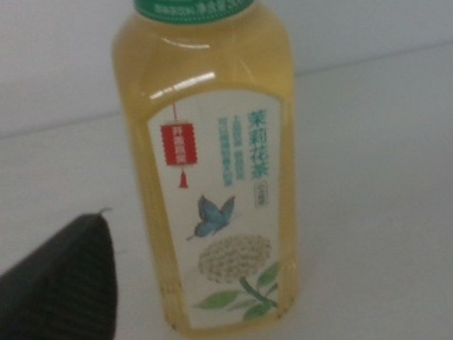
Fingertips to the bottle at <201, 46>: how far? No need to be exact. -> around 98 millimeters
